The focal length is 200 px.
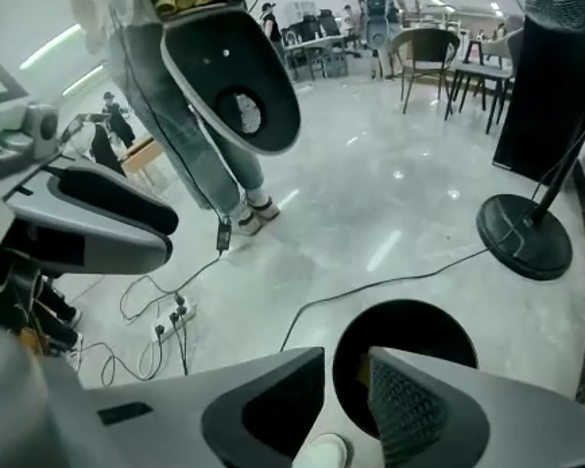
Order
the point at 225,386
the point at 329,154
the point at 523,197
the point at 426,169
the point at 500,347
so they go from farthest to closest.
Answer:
1. the point at 329,154
2. the point at 426,169
3. the point at 523,197
4. the point at 500,347
5. the point at 225,386

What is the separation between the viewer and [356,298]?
1.849ft

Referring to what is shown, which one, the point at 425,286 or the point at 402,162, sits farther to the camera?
the point at 402,162

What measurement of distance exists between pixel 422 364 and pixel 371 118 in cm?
179.9

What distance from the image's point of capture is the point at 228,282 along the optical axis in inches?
31.49

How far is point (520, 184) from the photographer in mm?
584

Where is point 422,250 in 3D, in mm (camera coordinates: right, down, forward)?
(424, 50, 580)

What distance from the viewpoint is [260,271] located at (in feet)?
2.536

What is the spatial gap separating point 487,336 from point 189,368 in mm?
934

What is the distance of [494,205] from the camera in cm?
53.3

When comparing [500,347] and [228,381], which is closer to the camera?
[228,381]

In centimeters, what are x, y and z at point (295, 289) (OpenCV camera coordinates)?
(0.8, 18.2, 66.6)

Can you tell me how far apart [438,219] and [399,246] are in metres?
0.207

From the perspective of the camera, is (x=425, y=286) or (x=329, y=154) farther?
(x=329, y=154)

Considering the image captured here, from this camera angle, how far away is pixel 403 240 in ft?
2.068

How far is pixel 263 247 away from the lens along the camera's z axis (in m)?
0.852

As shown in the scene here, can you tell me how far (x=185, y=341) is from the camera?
0.696 meters

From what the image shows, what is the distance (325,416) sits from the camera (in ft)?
1.278

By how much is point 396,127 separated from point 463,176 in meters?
0.696

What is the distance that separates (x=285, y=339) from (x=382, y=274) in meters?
0.357

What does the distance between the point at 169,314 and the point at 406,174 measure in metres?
1.200

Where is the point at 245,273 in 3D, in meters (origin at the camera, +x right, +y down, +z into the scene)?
(-0.182, 0.149, 0.798)

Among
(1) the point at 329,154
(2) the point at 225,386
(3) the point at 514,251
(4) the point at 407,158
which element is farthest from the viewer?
(1) the point at 329,154
